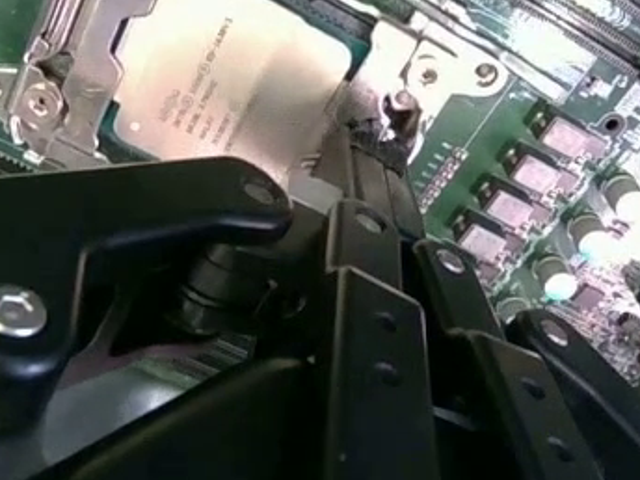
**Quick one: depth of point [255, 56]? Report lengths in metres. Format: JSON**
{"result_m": 0.149}

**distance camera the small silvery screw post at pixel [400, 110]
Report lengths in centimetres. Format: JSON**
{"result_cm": 16.2}

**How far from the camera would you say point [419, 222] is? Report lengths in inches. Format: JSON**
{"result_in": 5.5}

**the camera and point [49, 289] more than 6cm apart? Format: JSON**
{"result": true}

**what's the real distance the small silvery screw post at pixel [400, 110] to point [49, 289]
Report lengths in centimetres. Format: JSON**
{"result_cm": 10.3}

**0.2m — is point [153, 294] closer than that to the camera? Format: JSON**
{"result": true}

